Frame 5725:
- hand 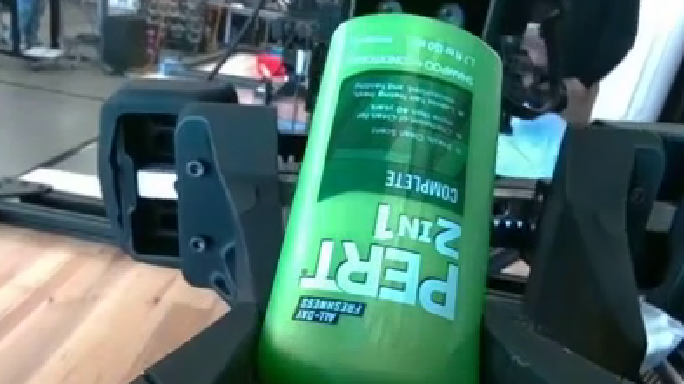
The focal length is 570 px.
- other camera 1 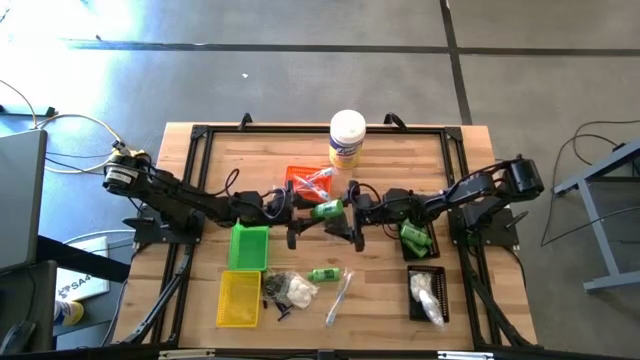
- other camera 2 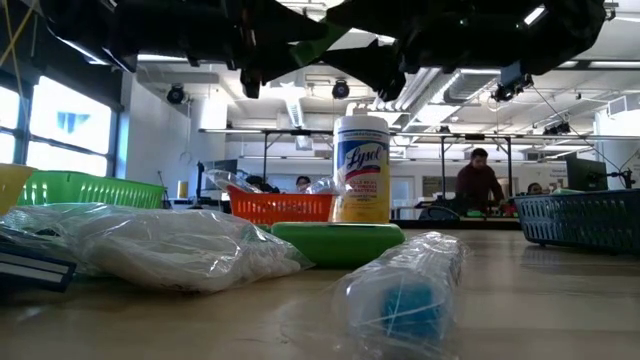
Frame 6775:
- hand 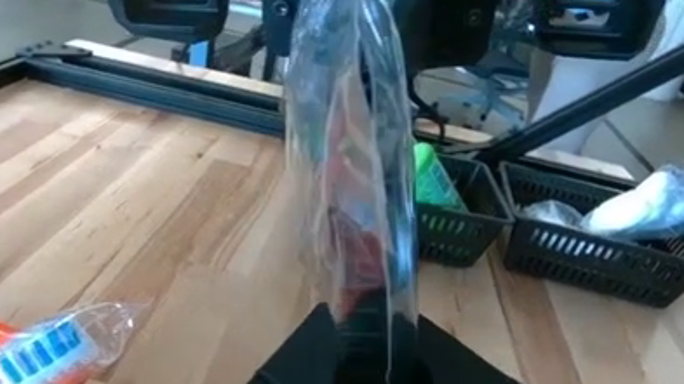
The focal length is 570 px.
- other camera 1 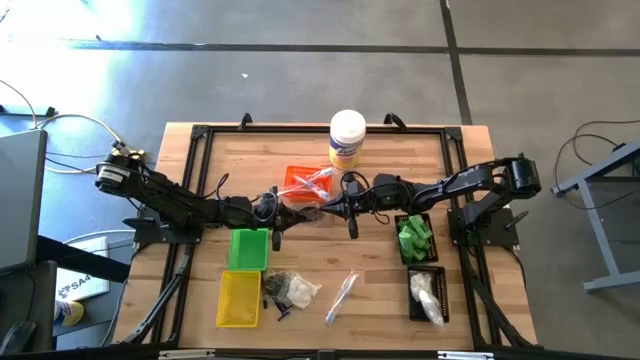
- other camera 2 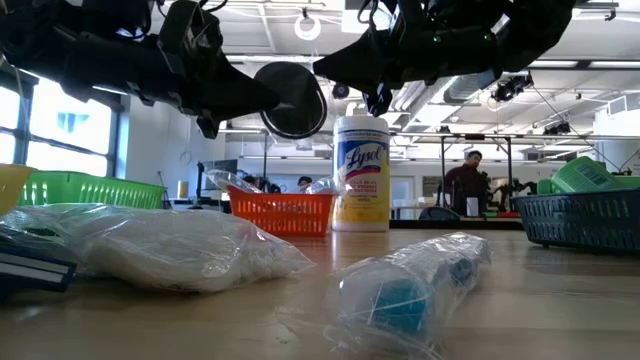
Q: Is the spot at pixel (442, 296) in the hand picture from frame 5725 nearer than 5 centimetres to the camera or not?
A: no
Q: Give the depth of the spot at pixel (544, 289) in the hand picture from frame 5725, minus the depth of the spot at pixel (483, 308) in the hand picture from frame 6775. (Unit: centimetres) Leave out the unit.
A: -25.5
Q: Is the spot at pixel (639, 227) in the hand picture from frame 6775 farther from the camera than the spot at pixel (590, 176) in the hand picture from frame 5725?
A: yes
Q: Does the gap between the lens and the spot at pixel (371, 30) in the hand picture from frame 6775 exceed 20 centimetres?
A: no
